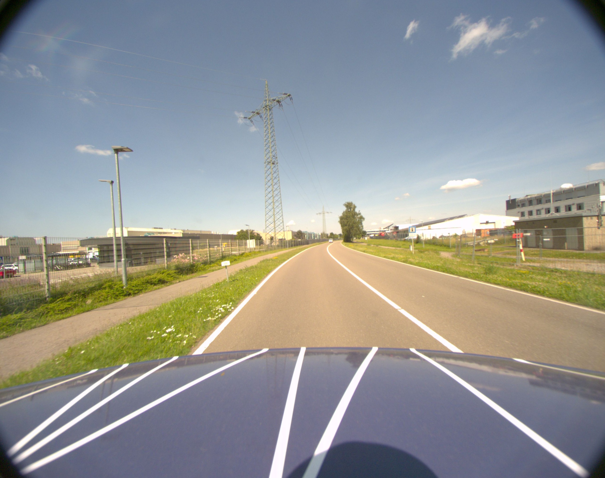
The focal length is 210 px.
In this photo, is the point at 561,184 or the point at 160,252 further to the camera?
the point at 561,184

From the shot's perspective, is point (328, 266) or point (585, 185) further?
point (585, 185)

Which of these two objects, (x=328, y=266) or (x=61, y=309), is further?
(x=328, y=266)

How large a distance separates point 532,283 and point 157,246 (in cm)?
1462

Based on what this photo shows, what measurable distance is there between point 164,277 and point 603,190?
92403 mm

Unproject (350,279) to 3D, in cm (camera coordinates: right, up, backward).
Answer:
(190, -154, -858)

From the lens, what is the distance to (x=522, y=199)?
7536cm

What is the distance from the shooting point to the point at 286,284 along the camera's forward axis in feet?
26.4

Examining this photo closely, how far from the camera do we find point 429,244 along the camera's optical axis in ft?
135

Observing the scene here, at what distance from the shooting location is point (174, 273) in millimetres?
10893

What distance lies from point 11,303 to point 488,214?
3445 inches

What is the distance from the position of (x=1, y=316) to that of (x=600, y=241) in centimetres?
3591

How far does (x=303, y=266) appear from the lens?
13.5 metres

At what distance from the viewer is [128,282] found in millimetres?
8447

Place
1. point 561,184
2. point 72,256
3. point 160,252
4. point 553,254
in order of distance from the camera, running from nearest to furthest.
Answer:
point 72,256 < point 160,252 < point 553,254 < point 561,184

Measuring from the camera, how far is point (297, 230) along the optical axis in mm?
73778

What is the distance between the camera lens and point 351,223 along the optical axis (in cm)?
7568

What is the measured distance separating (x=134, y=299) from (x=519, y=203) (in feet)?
361

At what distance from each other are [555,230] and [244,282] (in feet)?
100

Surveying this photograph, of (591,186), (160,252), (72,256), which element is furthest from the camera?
(591,186)

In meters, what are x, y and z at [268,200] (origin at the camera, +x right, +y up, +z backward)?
(-9.60, 11.27, -58.41)

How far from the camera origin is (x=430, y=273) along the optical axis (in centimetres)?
940

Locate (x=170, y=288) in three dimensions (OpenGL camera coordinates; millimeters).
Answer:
(-5648, -2011, -9043)
